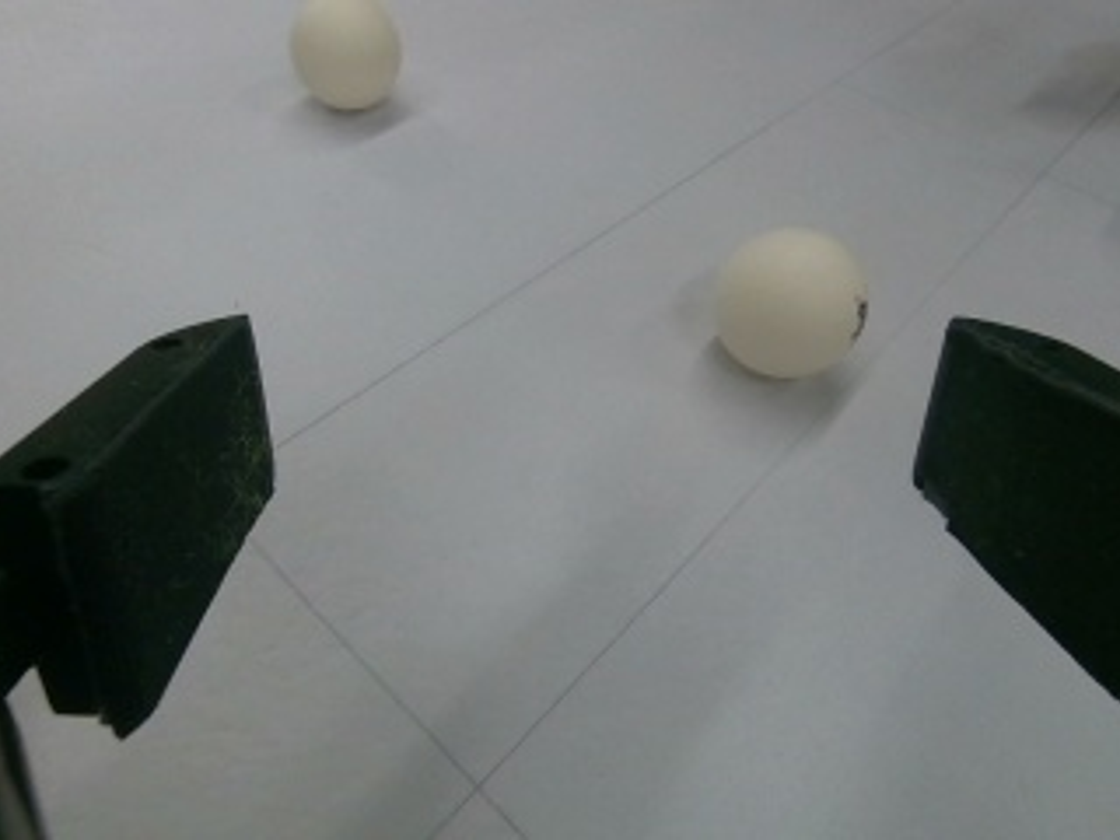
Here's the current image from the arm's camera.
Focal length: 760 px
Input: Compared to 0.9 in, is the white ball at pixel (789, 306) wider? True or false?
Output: true
